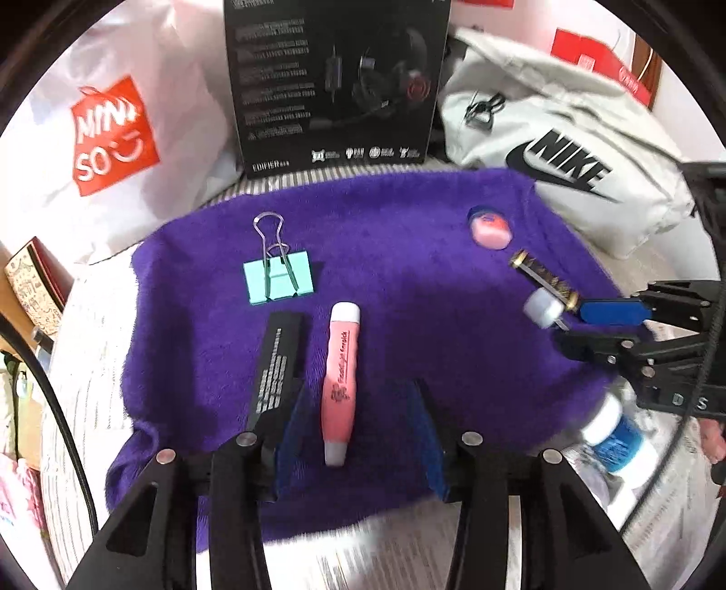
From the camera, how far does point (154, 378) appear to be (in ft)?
0.379

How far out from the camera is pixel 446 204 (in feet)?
0.738

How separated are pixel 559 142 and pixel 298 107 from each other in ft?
0.890

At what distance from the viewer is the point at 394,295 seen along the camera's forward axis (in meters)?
0.178

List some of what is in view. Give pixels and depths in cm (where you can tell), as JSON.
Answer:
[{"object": "teal binder clip", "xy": [278, 278], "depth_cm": 16.8}, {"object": "grey Nike bag", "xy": [563, 150], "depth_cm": 19.6}, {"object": "black headphone box", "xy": [336, 82], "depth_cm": 19.5}, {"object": "white Miniso bag", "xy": [114, 136]}, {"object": "dark gold-trimmed tube", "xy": [542, 275], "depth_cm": 18.4}, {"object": "small white plug adapter", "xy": [543, 307], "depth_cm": 15.5}]

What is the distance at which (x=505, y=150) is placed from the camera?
0.237 m

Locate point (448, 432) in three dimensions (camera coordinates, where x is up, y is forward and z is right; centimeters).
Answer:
(-3.7, 8.0, 2.8)

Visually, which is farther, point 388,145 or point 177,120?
point 388,145

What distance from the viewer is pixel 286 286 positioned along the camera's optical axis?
170 millimetres

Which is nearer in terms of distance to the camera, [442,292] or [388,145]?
[442,292]

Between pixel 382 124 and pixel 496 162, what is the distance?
13.4 centimetres

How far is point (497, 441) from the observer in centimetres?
12.8

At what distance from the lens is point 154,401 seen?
108 millimetres

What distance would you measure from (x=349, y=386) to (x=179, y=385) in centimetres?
9.7

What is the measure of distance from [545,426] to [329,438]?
12.5 centimetres

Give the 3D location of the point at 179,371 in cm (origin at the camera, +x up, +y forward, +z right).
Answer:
(-3.3, 13.6, -10.4)

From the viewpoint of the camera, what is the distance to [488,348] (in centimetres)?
15.9

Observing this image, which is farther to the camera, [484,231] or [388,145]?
[388,145]
